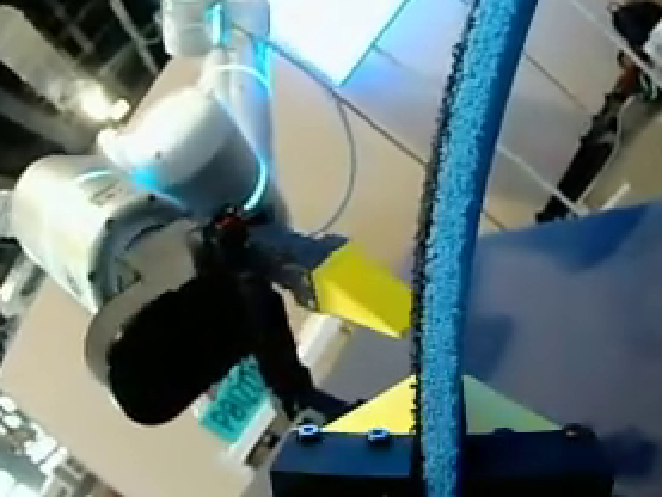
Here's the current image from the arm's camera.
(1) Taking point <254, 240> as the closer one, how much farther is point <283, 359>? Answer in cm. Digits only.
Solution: 5.3
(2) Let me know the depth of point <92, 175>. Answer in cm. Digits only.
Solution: 33.9
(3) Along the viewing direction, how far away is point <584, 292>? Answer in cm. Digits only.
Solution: 38.8
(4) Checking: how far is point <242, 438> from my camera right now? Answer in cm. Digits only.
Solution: 173.9
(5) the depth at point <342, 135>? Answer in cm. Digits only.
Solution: 213.8
